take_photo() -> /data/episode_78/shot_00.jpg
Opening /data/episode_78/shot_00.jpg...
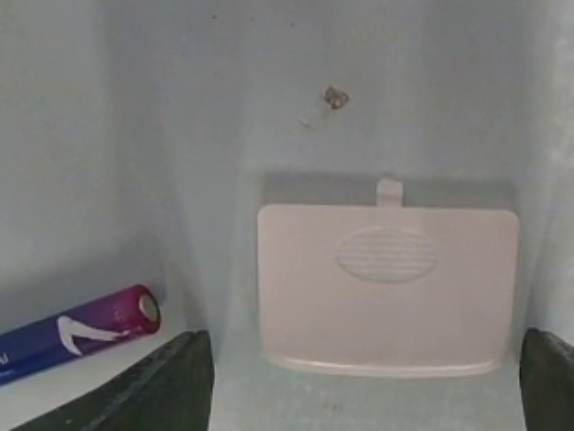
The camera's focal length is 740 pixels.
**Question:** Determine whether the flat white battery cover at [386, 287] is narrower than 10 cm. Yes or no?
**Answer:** Yes

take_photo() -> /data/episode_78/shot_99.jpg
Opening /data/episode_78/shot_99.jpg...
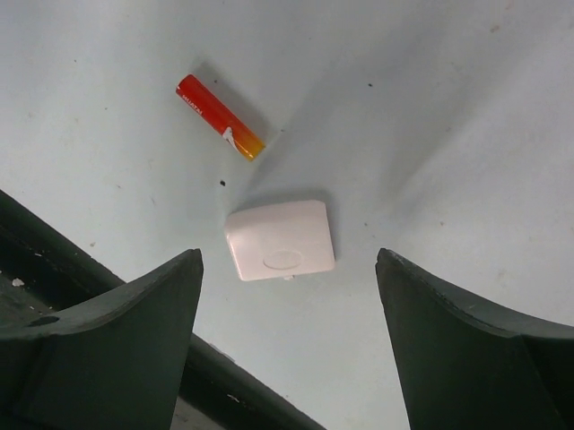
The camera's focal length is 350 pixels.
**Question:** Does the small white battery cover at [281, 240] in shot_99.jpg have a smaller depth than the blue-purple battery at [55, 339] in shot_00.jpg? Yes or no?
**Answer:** No

